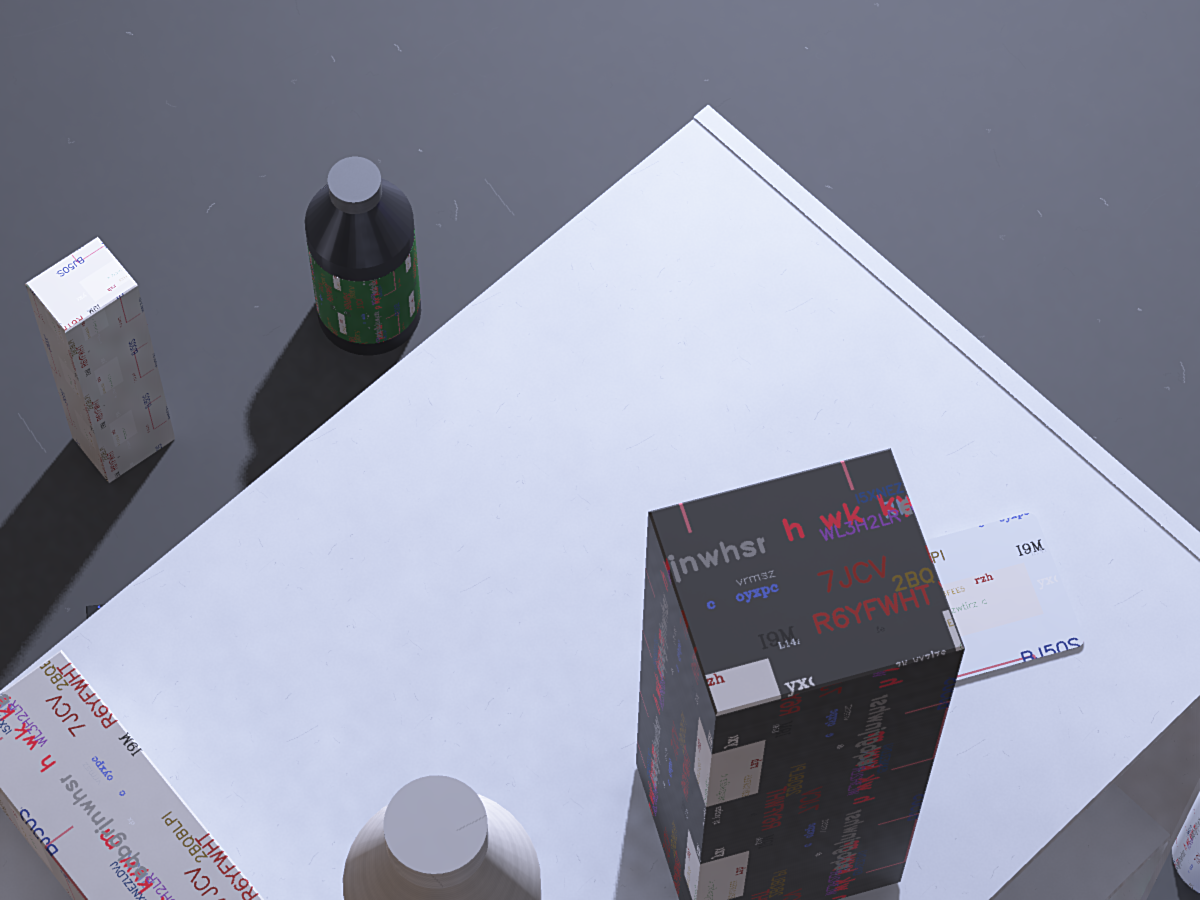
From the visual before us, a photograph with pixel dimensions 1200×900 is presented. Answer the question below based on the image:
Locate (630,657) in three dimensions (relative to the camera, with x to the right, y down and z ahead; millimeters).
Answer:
(11, 73, 1135)

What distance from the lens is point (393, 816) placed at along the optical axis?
0.933 meters

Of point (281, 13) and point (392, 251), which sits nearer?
point (392, 251)

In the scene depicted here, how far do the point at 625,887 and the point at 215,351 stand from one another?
0.901 meters

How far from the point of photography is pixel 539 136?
2010 mm

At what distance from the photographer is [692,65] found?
6.675 feet

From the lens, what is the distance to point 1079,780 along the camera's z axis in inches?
43.92

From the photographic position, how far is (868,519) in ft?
3.065

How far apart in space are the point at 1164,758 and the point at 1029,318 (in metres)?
0.694

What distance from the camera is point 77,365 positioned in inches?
69.74

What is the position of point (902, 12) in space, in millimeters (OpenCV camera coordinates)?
(192, -277, 2054)

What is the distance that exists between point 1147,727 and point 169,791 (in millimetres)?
337

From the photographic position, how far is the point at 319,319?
1.942m

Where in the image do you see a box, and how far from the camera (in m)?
[792,683], 0.911 m

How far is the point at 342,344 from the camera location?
6.352ft

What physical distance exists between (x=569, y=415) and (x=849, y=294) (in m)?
0.115

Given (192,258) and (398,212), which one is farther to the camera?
(192,258)
